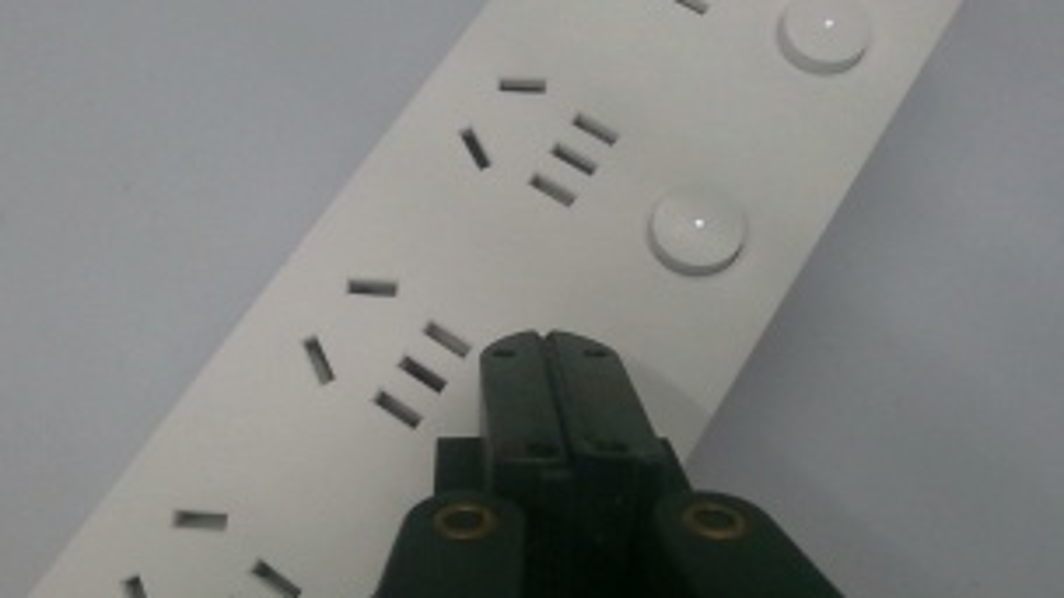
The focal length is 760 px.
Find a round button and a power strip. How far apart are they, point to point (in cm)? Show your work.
Round button: at (824, 33), depth ≈ 11.9 cm
Power strip: at (600, 187), depth ≈ 11.6 cm
Gap across the image ≈ 4.4 cm
Depth gap = 11.9 - 11.6 = 0.3 cm
Straight-line distance = sqrt(gap across the image^2 + depth gap^2) = sqrt(4.4^2 + 0.3^2) = 4.4 cm
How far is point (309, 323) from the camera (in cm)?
11.1
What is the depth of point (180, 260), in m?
0.147
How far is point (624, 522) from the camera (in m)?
0.075
